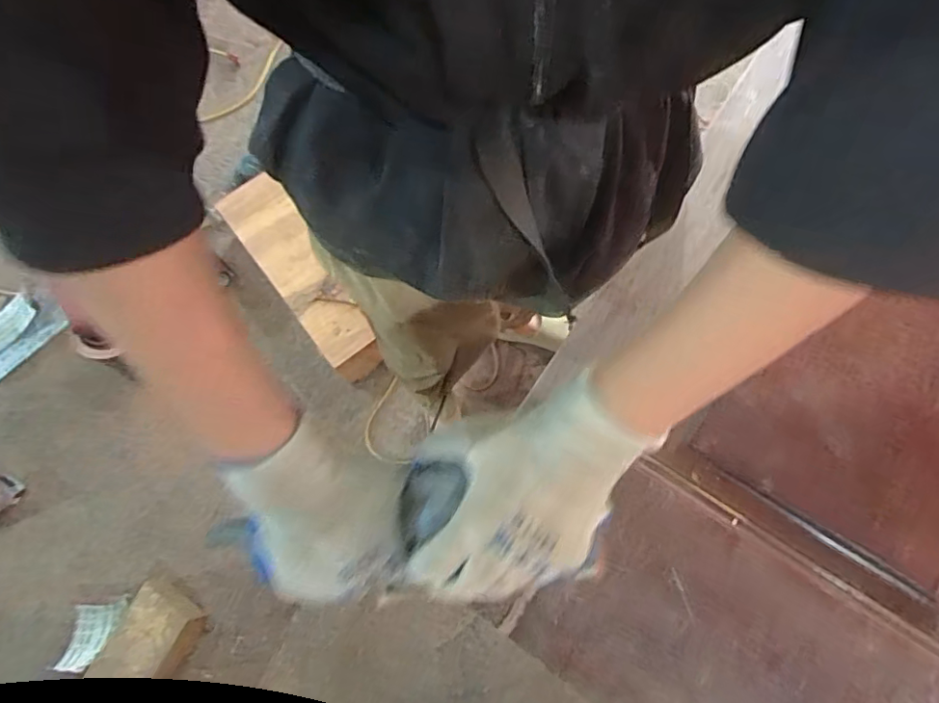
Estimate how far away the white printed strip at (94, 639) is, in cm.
111.6
